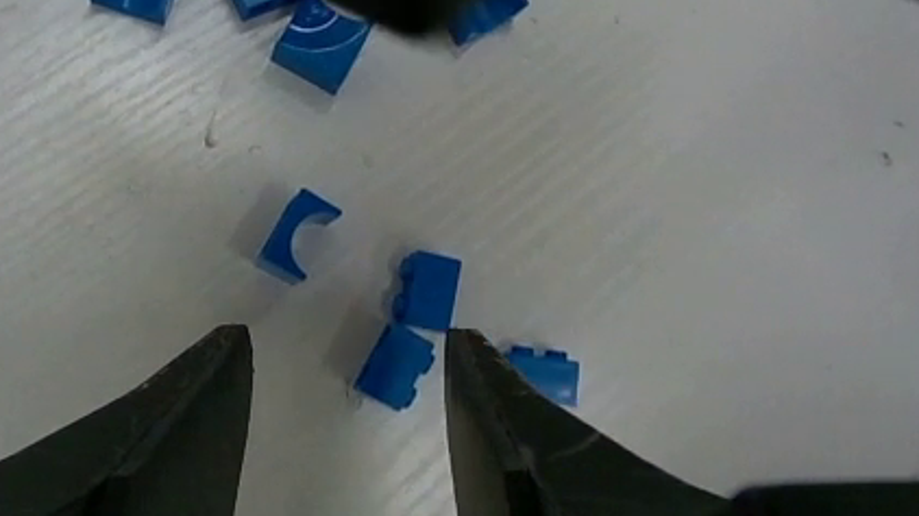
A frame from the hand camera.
Turn this photo 90° to the right: does the small blue brick at [549, 371] end up above or below the tiny blue brick at [399, 360]? below
If someone pokes the left side of the tiny blue brick at [399, 360] from the camera's perspective, does it slide farther or closer with respect to the small blue brick at [549, 371]? closer
